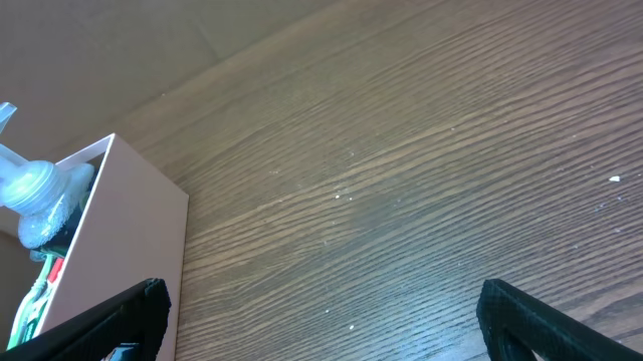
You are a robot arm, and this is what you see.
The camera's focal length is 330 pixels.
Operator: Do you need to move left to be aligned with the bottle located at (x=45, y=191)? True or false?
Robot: True
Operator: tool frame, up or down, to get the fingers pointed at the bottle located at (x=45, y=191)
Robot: Down
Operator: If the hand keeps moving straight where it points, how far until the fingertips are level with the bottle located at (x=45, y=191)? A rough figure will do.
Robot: 15 centimetres
